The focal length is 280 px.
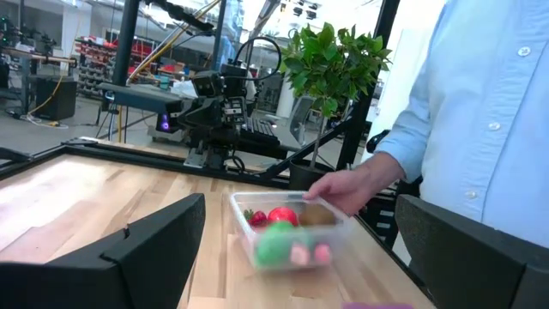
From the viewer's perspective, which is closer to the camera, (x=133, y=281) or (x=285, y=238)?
(x=133, y=281)

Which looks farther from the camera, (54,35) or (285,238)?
(54,35)

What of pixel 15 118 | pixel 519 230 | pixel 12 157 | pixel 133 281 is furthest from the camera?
pixel 15 118

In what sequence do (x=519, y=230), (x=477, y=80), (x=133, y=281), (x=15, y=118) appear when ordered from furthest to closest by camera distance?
(x=15, y=118)
(x=477, y=80)
(x=519, y=230)
(x=133, y=281)

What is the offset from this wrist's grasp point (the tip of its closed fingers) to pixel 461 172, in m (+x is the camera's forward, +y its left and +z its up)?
(0.262, -0.238, -0.001)

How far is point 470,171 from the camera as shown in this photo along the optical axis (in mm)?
362

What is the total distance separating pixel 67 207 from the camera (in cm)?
45.4

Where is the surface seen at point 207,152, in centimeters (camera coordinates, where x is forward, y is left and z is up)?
(77.6, 19.5, 1.4)

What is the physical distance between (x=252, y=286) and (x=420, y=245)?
1.087 ft

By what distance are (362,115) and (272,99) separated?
11.230 feet

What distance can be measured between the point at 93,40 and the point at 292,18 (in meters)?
2.81

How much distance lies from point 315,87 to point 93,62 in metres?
4.42

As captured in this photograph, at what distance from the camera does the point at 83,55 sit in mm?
3870

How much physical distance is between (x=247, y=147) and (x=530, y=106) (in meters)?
0.83

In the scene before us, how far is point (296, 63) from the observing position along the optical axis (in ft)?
2.07

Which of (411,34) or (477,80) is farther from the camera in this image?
(411,34)

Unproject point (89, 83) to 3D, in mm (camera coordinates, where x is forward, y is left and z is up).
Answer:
(3979, 2709, 1066)

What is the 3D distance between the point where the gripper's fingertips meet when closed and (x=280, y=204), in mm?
415

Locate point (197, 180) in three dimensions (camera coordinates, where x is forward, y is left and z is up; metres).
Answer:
(0.699, 0.199, -0.058)

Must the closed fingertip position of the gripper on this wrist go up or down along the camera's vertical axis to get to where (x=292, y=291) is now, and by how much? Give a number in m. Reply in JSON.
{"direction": "down", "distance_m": 0.168}

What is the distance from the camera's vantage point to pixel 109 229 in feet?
1.40

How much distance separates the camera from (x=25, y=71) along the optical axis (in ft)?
10.66

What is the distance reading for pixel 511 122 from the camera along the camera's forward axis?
329 millimetres

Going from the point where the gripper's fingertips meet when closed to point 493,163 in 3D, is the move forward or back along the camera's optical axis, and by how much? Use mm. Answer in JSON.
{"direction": "forward", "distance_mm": 231}

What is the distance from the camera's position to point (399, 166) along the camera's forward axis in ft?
1.65

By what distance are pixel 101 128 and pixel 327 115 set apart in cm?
362.7

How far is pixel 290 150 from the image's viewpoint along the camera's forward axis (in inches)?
42.06
